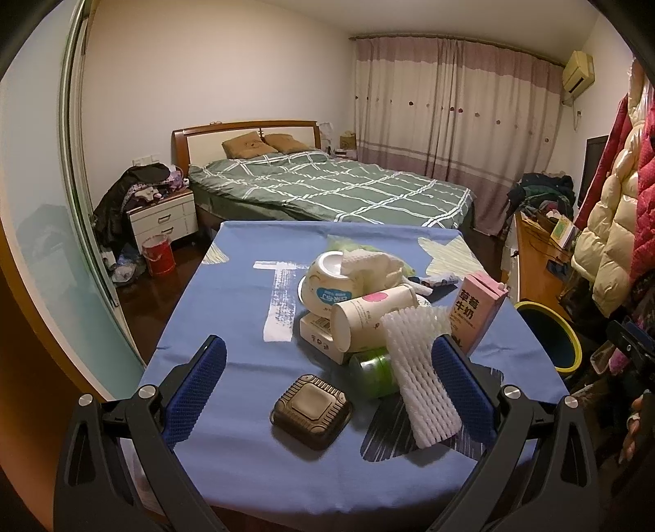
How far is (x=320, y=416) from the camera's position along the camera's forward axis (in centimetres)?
21.3

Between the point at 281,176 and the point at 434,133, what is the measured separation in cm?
217.4

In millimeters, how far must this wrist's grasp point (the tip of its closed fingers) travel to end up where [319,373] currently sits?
181

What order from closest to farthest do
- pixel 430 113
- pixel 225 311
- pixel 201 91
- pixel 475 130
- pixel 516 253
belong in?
pixel 225 311
pixel 516 253
pixel 201 91
pixel 475 130
pixel 430 113

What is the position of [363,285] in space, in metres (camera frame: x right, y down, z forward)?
(0.048, 0.019, 0.317)

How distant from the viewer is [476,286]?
0.25 meters

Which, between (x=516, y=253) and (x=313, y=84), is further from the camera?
(x=313, y=84)

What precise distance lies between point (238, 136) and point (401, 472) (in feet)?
9.12

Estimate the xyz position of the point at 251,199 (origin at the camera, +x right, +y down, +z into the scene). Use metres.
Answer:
(-0.443, -0.432, 1.446)

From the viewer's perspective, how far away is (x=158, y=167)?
63.54 inches

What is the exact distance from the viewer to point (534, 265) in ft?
3.08

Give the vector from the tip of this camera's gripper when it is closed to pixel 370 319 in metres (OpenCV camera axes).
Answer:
(0.047, 0.016, 0.120)

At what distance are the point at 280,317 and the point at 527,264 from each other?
1205 millimetres

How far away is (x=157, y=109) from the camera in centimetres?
152.9

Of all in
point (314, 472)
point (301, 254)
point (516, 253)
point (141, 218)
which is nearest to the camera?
point (314, 472)

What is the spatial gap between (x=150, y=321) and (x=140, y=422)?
1.65 m

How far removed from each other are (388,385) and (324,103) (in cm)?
363.8

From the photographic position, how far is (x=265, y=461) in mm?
189

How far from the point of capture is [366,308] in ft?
0.84

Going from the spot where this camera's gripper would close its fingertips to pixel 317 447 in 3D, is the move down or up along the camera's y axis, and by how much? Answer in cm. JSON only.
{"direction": "down", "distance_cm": 13.8}

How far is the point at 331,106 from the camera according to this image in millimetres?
3071

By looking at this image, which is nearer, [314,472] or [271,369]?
[314,472]

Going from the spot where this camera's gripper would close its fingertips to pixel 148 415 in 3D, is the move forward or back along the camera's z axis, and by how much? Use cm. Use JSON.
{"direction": "back", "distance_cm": 7.8}

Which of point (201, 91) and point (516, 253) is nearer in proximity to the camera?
point (516, 253)

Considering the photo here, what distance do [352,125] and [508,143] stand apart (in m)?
2.27

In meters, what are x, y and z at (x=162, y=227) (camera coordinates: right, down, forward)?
(-1.311, -0.346, 1.707)

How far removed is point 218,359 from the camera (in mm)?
102
